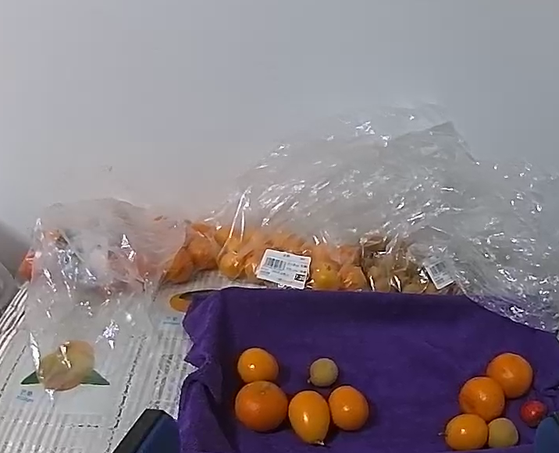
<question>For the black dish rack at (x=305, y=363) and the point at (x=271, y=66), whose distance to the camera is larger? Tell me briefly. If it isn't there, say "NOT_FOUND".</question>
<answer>NOT_FOUND</answer>
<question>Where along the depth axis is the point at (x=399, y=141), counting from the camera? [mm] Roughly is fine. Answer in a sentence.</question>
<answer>The distance from the camera to the point at (x=399, y=141) comes out to 575 mm.</answer>
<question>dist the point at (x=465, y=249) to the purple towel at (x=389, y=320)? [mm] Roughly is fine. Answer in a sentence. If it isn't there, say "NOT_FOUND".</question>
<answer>The point at (x=465, y=249) and the purple towel at (x=389, y=320) sit about 123 mm from each other.</answer>
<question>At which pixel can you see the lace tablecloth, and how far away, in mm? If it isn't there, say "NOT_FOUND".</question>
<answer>NOT_FOUND</answer>
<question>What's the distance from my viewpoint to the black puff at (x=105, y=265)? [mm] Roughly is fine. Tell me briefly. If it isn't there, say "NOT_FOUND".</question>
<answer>NOT_FOUND</answer>
